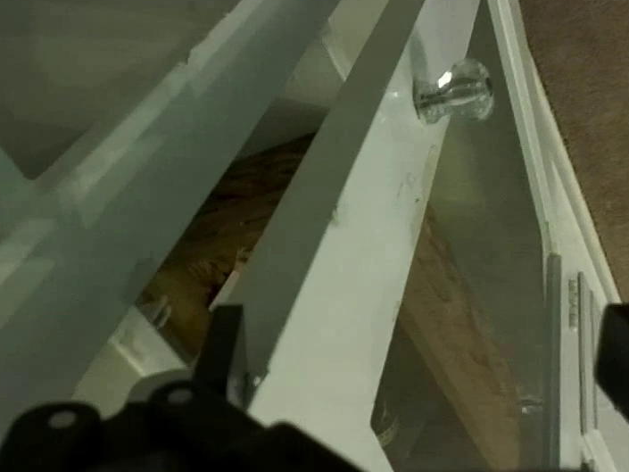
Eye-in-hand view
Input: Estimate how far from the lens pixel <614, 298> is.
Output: 92.5 cm
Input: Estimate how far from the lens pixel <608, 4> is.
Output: 72.0 cm
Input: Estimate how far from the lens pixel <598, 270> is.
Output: 89.8 cm
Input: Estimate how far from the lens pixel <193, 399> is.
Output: 11.3 cm
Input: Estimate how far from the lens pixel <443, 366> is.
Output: 43.3 cm
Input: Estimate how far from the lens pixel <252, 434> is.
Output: 9.7 cm
